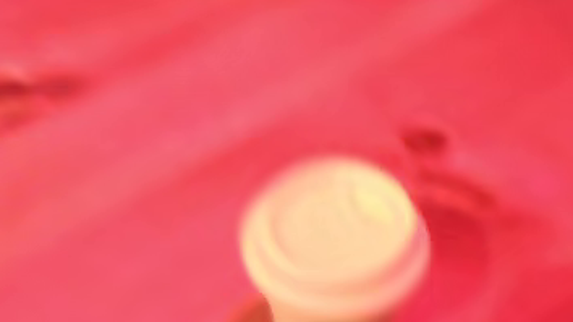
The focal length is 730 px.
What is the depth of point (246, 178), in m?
0.210
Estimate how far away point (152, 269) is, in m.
0.185
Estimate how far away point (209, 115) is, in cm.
22.9
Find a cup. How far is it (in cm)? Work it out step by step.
Position in the image: (334, 240)
Opposite edges: (243, 222), (399, 305)
Apparent size = √((399 − 243)² + (305 − 222)²) = 177 px
Physical size ≈ 3.4 cm
Depth = focal length × physical size / apparent size = 730 × 3.4 / 177 = 14.0 cm
